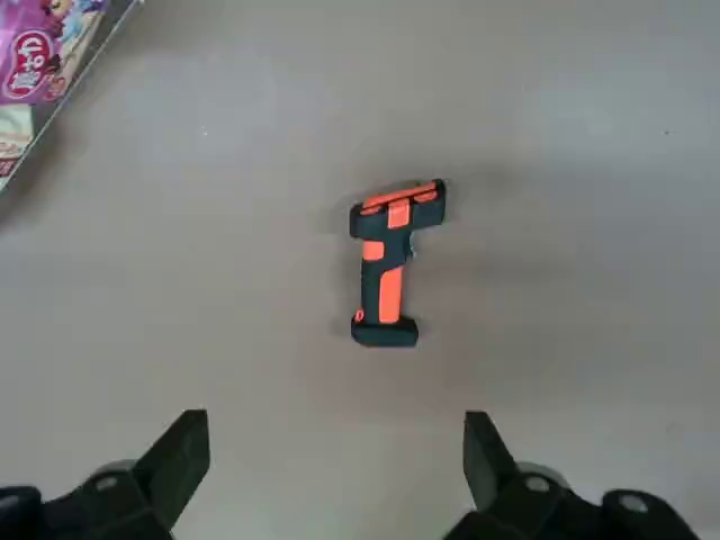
Lining my fingers up with the orange-and-black scanner near <384, 219> takes a sideways move of 2.6 cm to the right.
In the gripper's forward direction, the gap from the tips to the orange-and-black scanner near <384, 219> measures 30.3 cm.
The gripper's vertical error to the orange-and-black scanner near <384, 219>, expressed in its own frame, is 7.1 cm up.
